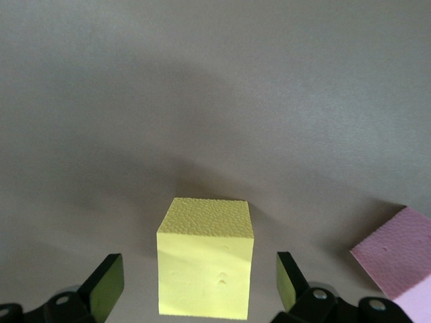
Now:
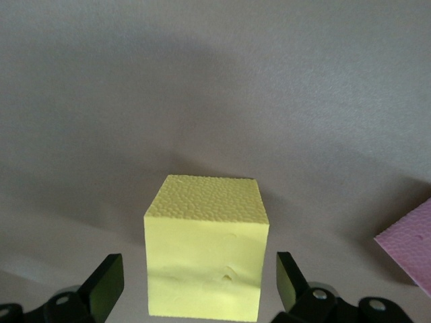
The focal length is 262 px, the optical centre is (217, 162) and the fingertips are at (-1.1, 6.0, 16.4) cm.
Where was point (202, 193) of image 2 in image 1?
[202, 213]
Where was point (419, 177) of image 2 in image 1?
[383, 198]
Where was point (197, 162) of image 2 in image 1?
[198, 183]
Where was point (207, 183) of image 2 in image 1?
[206, 204]
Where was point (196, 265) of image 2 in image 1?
[197, 271]
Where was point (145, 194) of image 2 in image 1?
[155, 213]
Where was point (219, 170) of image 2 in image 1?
[217, 192]
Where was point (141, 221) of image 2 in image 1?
[153, 235]
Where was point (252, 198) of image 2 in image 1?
[243, 217]
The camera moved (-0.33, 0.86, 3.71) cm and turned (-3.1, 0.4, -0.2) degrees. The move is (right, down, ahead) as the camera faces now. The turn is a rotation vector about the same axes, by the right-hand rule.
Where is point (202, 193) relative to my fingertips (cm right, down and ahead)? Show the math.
Match in image 1: (202, 213)
Lens distortion: small
Without the rotation = (202, 213) rotated by (3.1, -0.4, 0.2) degrees = (200, 198)
Parallax in y = 198 - 193 = 5 px, too small to triangulate
Estimated depth ~ 15.5 cm
Right of the camera = (x - centre x) * depth / focal length = (202 - 217) * 15.5 / 262 = -0.9 cm
Down from the camera = (y - centre y) * depth / focal length = (193 - 162) * 15.5 / 262 = 1.8 cm
From the fingertips = (right, down, depth) - fingertips = (-0.9, 1.8, 15.5) - (-1.1, 6.0, 16.4) = (0.2, -4.2, -0.9) cm
If I closed now, would that point be between the fingertips? no
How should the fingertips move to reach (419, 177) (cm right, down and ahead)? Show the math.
Match in image 1: (383, 198)
Lens distortion: small
Without the rotation = (383, 198) rotated by (3.1, -0.4, 0.2) degrees = (379, 184)
Parallax in x = 379 - 419 = -40 px
Pixels from centre = 379 - 217 = 162 px
Depth = (focal length * move right - pixels from centre * move ahead) / parallax = (262 * (-0.33) - 162 * 3.71) / (-40) = (-86.46 - 601.02) / (-40) = -687.48 / (-40) = 17.2 cm
Right of the camera ~ 13.5 cm
Down from the camera ~ 1.0 cm
From the fingertips = (right, down, depth) - fingertips = (13.5, 1.0, 17.2) - (-1.1, 6.0, 16.4) = (14.6, -5.0, 0.8) cm
If I closed now, would that point be between the fingertips? no
